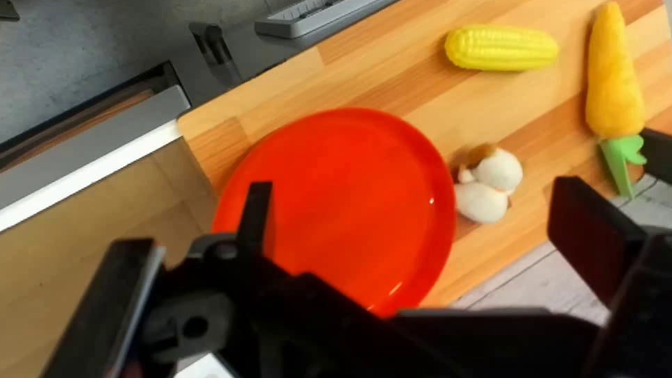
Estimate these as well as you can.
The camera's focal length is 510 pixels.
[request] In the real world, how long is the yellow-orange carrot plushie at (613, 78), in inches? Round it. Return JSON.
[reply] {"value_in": 7}
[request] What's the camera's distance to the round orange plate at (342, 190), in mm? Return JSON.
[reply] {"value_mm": 369}
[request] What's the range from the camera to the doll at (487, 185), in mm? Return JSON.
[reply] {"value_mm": 377}
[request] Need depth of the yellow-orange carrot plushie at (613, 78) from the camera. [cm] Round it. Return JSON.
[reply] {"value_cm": 40}
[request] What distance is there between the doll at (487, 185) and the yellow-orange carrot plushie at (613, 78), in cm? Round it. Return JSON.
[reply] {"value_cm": 13}
